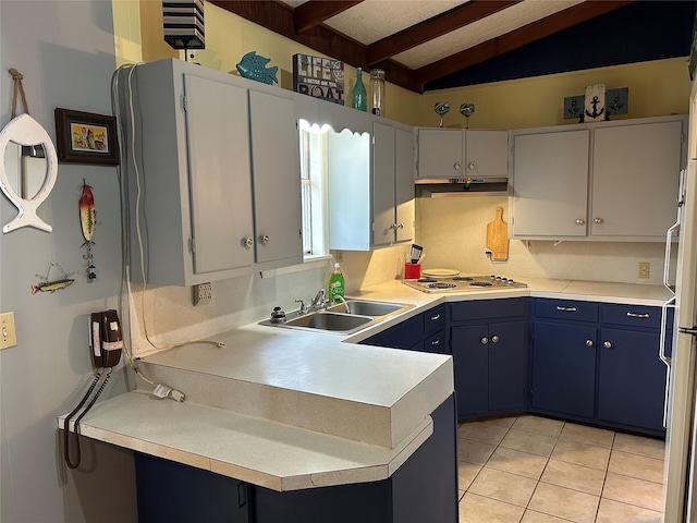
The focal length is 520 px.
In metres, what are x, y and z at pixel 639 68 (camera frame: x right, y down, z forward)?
(2.08, -1.38, 3.71)

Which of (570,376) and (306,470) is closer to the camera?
(306,470)

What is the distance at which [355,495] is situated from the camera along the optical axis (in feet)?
5.34

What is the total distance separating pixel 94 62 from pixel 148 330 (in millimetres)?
1061

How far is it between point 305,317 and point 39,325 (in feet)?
4.63

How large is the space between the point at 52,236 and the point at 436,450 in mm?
1591

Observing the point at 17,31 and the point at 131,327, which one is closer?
the point at 17,31

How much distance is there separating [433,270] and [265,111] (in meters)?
2.46

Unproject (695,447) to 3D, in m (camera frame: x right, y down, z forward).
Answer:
(1.38, 0.74, 2.08)

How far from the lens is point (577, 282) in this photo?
155 inches

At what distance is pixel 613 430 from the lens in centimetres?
352

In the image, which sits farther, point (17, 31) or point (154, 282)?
point (154, 282)

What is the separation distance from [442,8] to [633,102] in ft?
5.17

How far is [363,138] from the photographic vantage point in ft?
10.6

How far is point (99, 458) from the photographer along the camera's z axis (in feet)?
6.52

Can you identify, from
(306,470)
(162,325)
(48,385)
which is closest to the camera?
(306,470)

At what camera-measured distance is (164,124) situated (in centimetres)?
190

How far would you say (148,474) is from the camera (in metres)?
2.03

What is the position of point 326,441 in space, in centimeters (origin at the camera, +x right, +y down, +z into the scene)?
(-7, 57, 164)

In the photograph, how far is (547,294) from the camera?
362cm

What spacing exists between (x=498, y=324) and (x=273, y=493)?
2343 millimetres

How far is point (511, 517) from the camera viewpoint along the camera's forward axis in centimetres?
261

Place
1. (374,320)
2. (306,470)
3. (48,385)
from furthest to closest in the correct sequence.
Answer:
(374,320) → (48,385) → (306,470)
